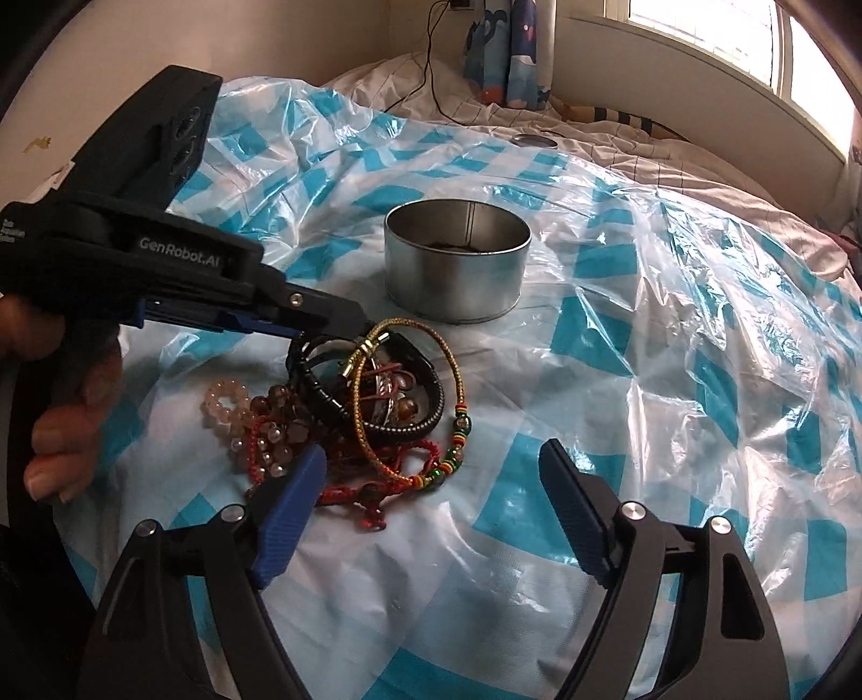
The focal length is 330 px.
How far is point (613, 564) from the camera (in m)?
0.058
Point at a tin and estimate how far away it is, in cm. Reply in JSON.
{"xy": [457, 264], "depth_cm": 18.1}
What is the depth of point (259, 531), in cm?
6.1
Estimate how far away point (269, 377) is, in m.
0.174
